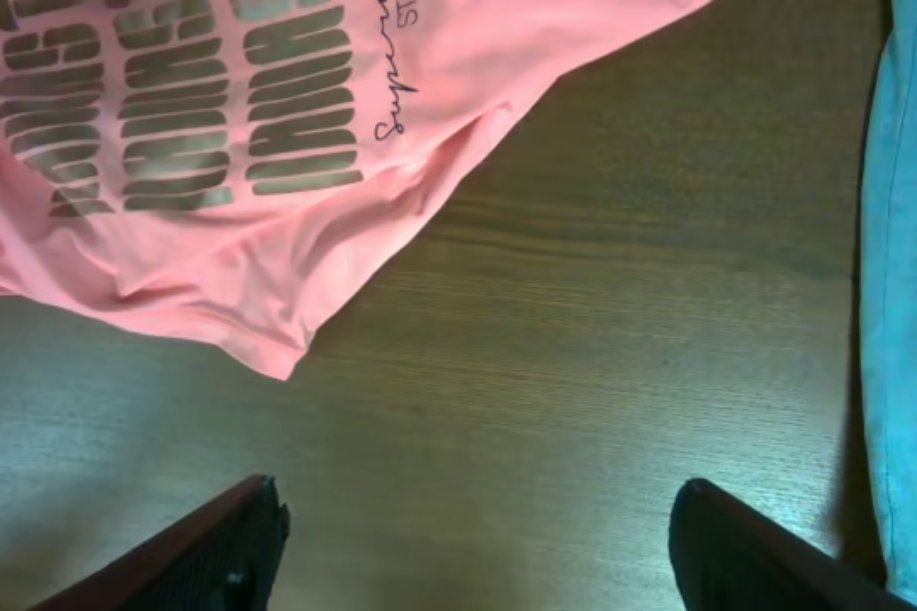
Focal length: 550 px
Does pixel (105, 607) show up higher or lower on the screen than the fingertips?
lower
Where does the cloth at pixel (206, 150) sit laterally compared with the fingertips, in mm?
151 mm left
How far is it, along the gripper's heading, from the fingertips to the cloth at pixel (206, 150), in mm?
around 238 mm
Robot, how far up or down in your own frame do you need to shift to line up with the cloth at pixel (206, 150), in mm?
23 mm up
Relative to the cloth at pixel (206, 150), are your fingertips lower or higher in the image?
lower
